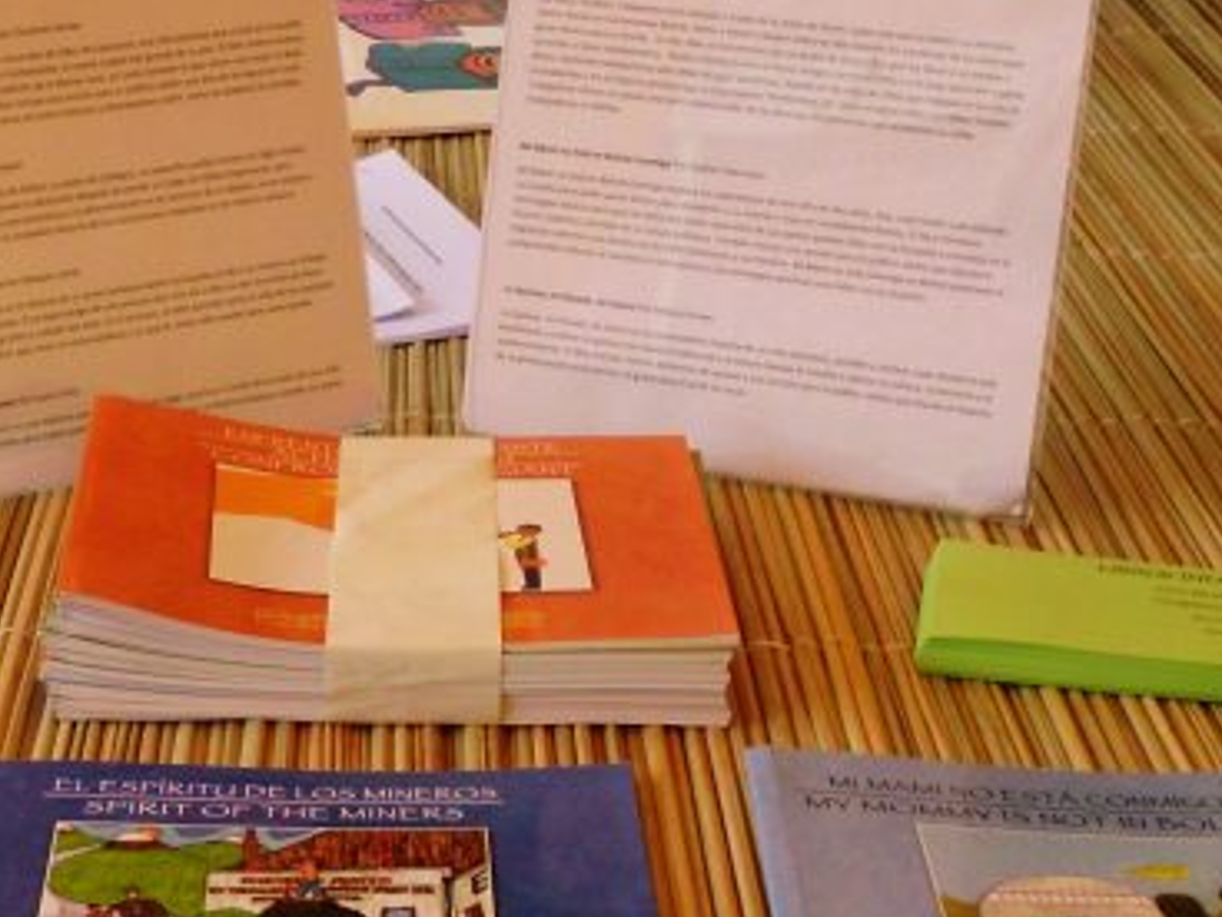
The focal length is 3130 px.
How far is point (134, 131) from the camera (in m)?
1.051
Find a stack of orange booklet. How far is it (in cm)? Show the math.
Position in the image: (267, 576)
Opposite edges: (61, 569), (728, 589)
Apparent size = sqrt((728 - 61)^2 + (589 - 569)^2) = 667 px
Real size ≈ 20.6 cm
Depth = focal length * real size / apparent size = 3130 * 20.6 / 667 = 96.7 cm
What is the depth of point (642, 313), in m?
1.066
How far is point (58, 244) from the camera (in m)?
1.046
